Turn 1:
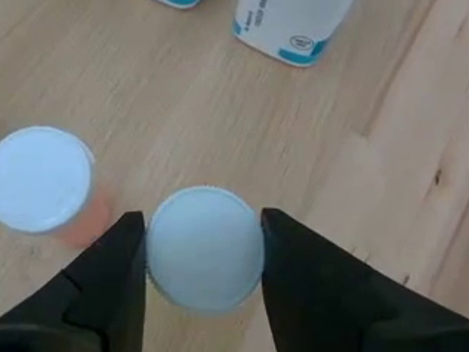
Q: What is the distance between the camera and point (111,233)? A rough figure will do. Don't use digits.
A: Nine centimetres
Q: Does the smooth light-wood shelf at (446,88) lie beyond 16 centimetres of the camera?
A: Yes
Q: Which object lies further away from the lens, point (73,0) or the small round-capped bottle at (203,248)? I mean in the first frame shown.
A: Point (73,0)
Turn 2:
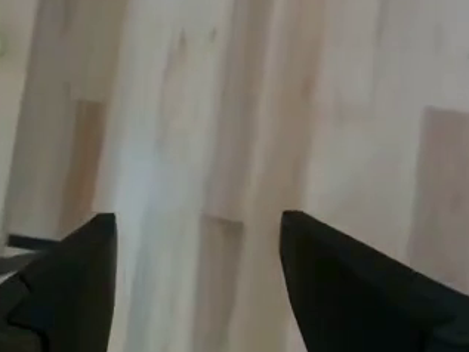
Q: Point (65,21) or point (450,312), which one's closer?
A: Point (450,312)
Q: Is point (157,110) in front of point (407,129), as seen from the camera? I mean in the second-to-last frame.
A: Yes
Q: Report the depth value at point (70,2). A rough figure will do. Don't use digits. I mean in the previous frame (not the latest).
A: Eighteen centimetres
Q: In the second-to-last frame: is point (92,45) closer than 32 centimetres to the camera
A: Yes
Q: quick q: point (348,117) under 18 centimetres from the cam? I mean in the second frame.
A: No
